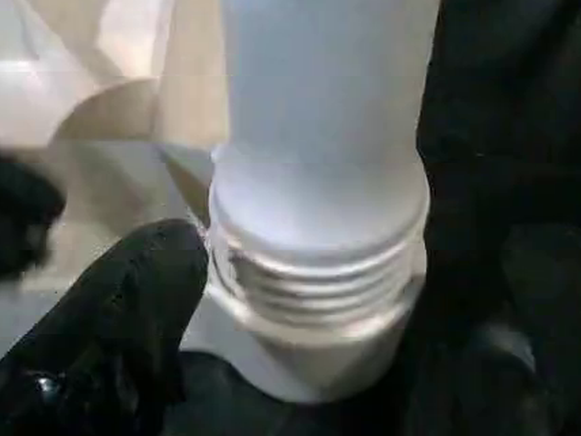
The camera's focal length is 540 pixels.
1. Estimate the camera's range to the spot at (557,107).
0.220 m.
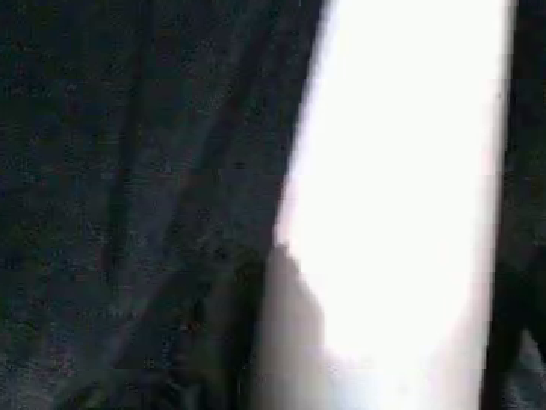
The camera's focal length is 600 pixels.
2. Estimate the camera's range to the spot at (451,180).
0.092 m.
